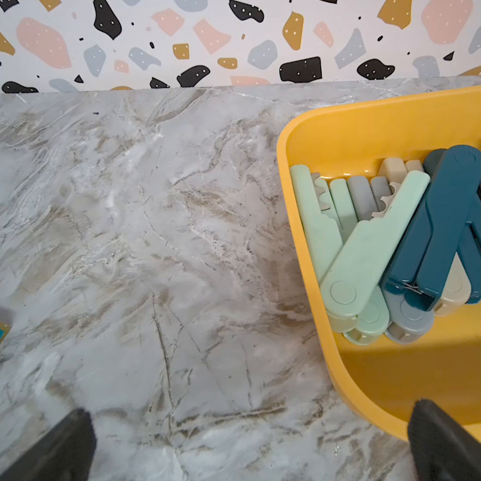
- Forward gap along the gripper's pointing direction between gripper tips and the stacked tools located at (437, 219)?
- About 6.1 inches
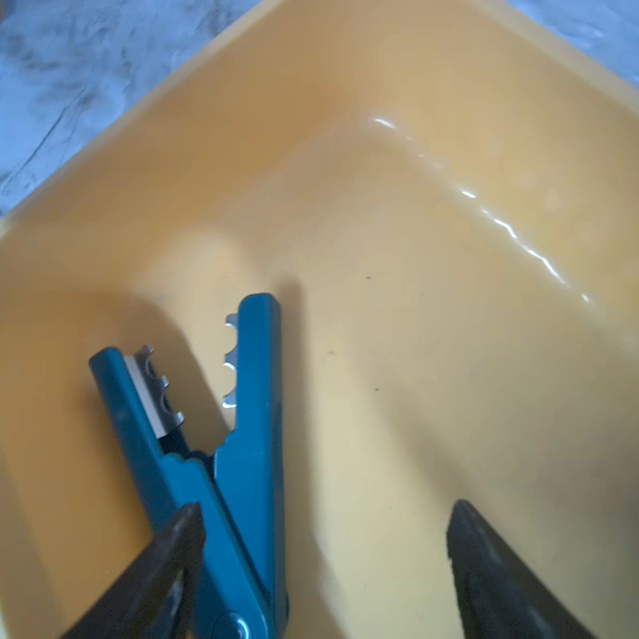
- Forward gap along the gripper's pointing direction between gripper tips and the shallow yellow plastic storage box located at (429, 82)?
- About 5.1 inches
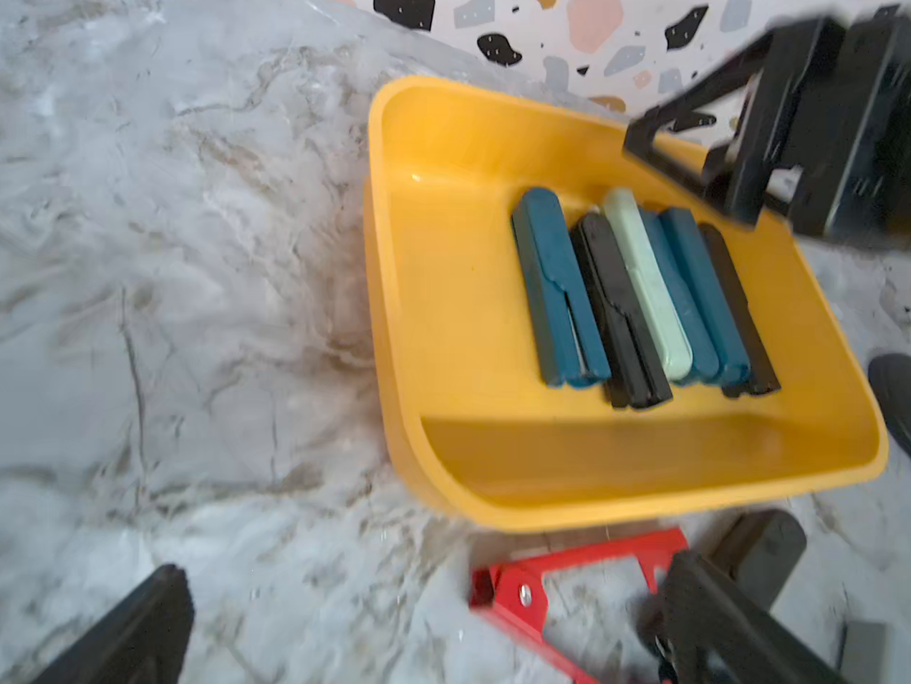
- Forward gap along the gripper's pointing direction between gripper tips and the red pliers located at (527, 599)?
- About 3.4 inches
